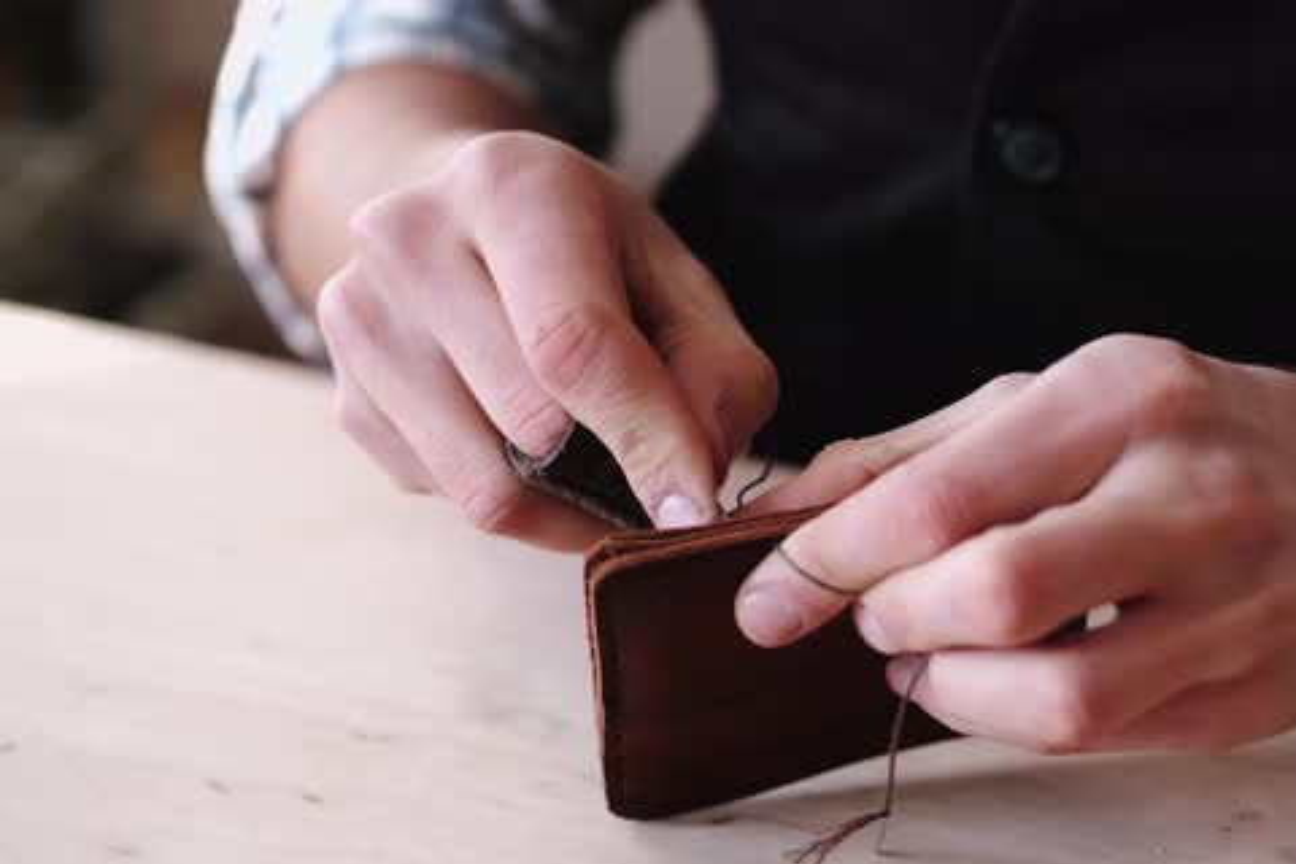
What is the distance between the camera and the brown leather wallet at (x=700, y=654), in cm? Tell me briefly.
Somewhere near 43.6cm.
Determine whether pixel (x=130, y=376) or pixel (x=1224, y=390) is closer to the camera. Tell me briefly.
That's pixel (x=1224, y=390).
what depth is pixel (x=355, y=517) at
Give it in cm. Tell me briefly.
Pixel (x=355, y=517) sits about 53.8cm away.
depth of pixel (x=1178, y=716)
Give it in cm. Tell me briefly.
I'd estimate 42.9cm.
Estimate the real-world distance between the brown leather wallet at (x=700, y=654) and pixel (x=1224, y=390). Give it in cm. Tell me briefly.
They're about 10.8cm apart.
